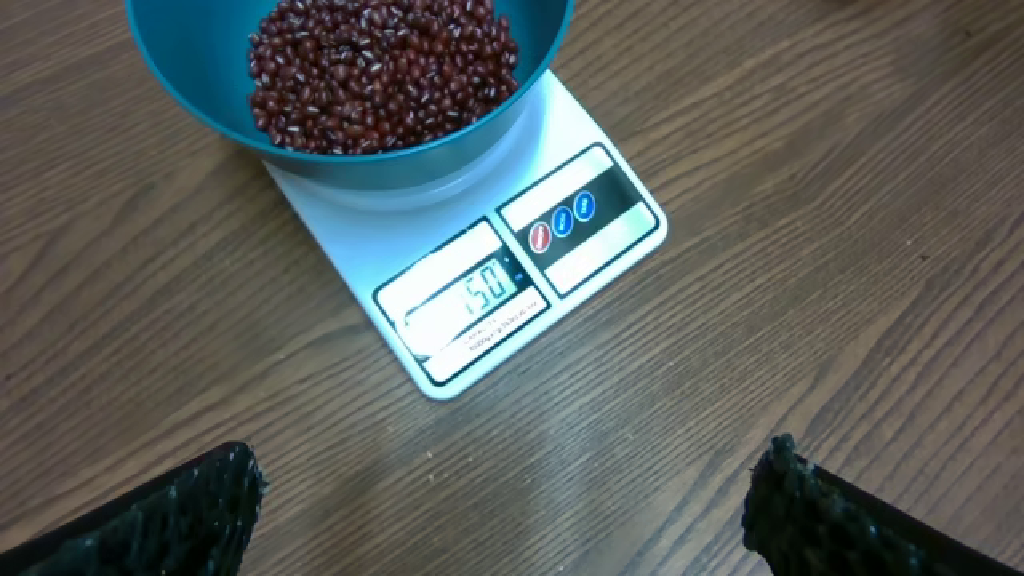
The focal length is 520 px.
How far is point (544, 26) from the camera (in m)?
0.23
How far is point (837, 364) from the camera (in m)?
0.27
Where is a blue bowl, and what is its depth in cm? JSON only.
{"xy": [189, 32], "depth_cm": 21.0}
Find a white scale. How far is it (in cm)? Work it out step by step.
Pixel: (471, 255)
Edges: (351, 288), (591, 119)
Apparent size = √((591 - 351)² + (288 - 119)²) = 294 px
Real size ≈ 15.0 cm
Depth = focal length · real size / apparent size = 520 · 15.0 / 294 = 26.5 cm
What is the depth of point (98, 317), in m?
0.26
